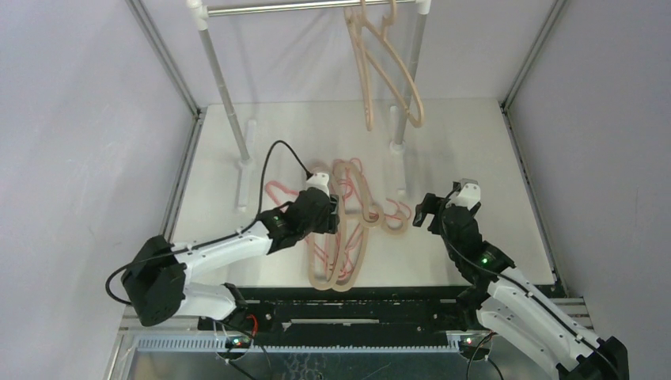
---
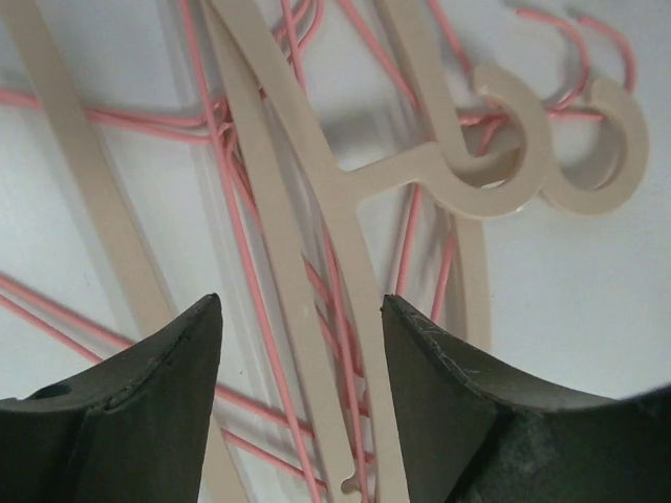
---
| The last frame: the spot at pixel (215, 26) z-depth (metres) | 0.217 |
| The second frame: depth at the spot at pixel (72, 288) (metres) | 0.214 |
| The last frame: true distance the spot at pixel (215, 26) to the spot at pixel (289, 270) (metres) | 0.126 |
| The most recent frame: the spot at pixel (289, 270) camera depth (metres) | 0.228 |
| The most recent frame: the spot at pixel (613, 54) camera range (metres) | 0.285 |
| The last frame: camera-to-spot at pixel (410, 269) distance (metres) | 0.255 |
